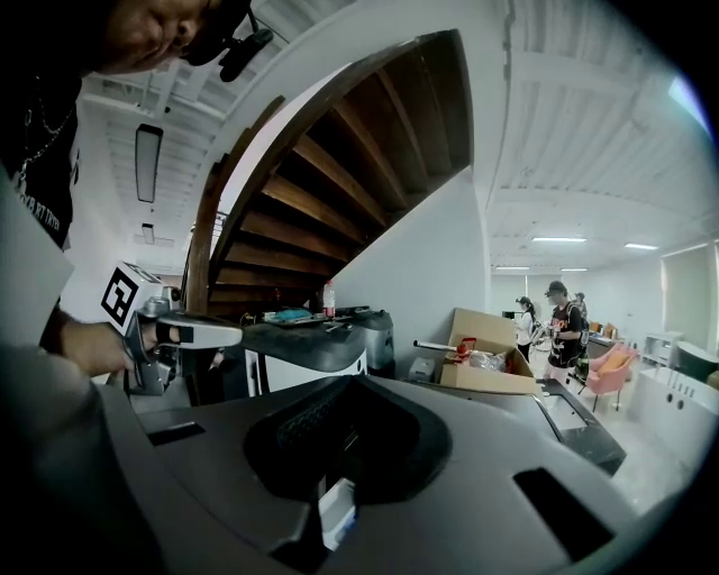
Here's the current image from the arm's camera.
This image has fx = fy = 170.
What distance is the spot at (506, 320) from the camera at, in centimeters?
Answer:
121.1 centimeters
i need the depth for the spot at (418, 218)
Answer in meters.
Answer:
1.584 meters
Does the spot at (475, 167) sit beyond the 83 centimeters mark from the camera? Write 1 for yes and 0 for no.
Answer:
1
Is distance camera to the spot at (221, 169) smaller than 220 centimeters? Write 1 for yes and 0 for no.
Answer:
1
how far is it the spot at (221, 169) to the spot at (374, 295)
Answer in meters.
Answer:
1.846 meters
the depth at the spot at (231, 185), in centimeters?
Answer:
100.3 centimeters
